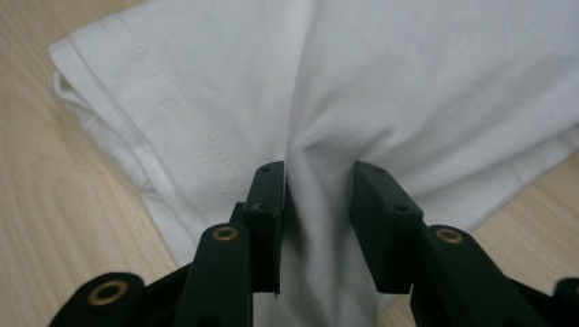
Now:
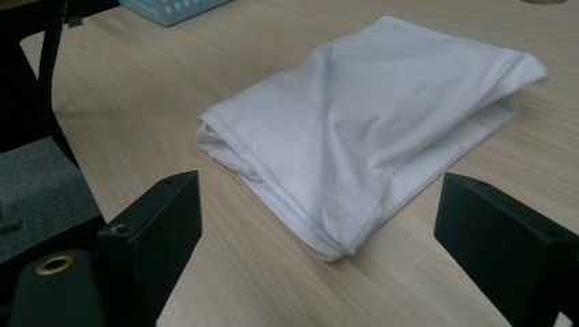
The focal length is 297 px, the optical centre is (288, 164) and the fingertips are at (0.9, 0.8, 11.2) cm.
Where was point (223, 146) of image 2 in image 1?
[101, 122]
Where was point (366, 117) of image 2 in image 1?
[372, 127]
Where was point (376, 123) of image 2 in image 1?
[387, 141]
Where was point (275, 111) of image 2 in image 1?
[205, 65]
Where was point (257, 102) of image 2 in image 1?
[171, 39]
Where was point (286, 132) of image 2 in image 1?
[221, 120]
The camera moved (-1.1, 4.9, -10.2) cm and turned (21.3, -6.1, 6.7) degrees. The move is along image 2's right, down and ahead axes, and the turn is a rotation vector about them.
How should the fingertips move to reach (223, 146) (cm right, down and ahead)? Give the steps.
Match in image 1: (101, 122)
Lens distortion: small
Without the rotation = (101, 122) rotated by (-21.3, 6.1, -6.7) degrees = (141, 253)
Disparity in y = 253 - 146 = 107 px
Pixels from centre = 253 - 164 = 89 px
Depth = (focal length · move down - pixels from centre · move ahead) / disparity = (297 · 4.9 - 89 · (-10.2)) / 107 = (1455.3 - (-907.8)) / 107 = 2363.1 / 107 = 22.1 cm
Right of the camera = (x - centre x) · depth / focal length = (223 - 288) · 22.1 / 297 = -4.8 cm
Down from the camera = (y - centre y) · depth / focal length = (146 - 164) · 22.1 / 297 = -1.3 cm
Offset = (right, down, depth) - fingertips = (-4.8, -1.3, 22.1) - (0.9, 0.8, 11.2) = (-5.7, -2.1, 10.9) cm
Would closing now pinch that exact spot? no
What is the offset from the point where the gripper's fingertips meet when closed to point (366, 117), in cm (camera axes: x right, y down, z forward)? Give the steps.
Match in image 1: (372, 127)
Lens distortion: small
Without the rotation = (372, 127) rotated by (-21.3, 6.1, -6.7) degrees = (411, 227)
Disparity in y = 227 - 117 = 110 px
Pixels from centre = 227 - 164 = 63 px
Depth = (focal length · move down - pixels from centre · move ahead) / disparity = (297 · 4.9 - 63 · (-10.2)) / 110 = (1455.3 - (-642.6)) / 110 = 2097.9 / 110 = 19.1 cm
Right of the camera = (x - centre x) · depth / focal length = (366 - 288) · 19.1 / 297 = 5.0 cm
Down from the camera = (y - centre y) · depth / focal length = (117 - 164) · 19.1 / 297 = -3.0 cm
Offset = (right, down, depth) - fingertips = (5.0, -3.0, 19.1) - (0.9, 0.8, 11.2) = (4.1, -3.8, 7.9) cm
Would closing now pinch that exact spot? no
